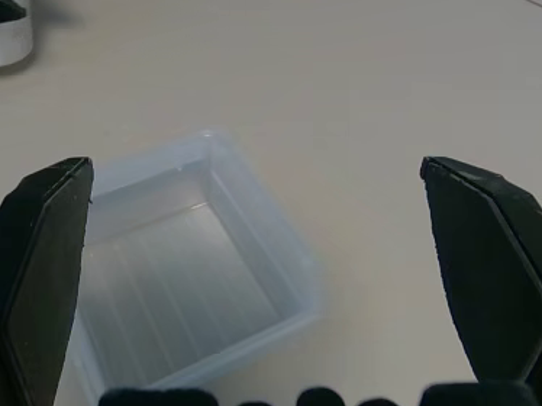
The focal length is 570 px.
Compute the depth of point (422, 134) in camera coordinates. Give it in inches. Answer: approx. 14.7 inches
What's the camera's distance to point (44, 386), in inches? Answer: approx. 3.6 inches
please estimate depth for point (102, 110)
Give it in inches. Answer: approx. 14.5 inches
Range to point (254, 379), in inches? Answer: approx. 10.0 inches
